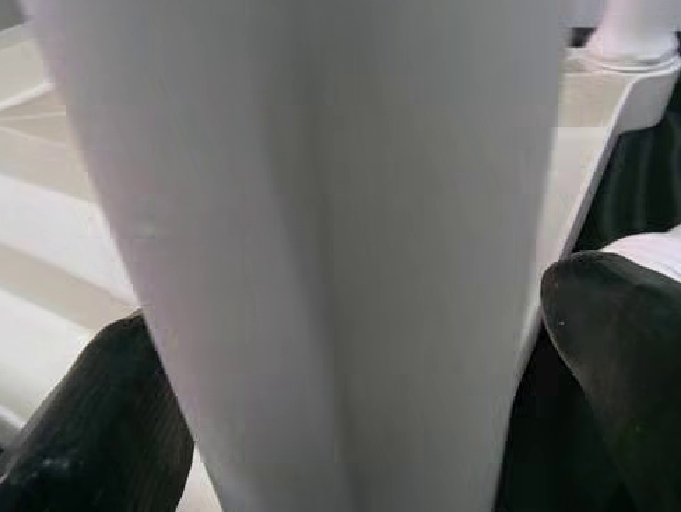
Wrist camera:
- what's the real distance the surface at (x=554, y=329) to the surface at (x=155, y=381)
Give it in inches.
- Looks like 2.7 in.
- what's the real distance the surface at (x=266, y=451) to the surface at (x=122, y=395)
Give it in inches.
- Looks like 0.7 in.
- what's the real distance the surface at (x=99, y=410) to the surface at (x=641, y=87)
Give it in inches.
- Looks like 13.3 in.
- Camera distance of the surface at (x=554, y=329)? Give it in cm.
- Somewhere near 10.0 cm.
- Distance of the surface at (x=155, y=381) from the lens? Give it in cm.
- About 6.9 cm.
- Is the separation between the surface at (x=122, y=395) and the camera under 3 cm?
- no
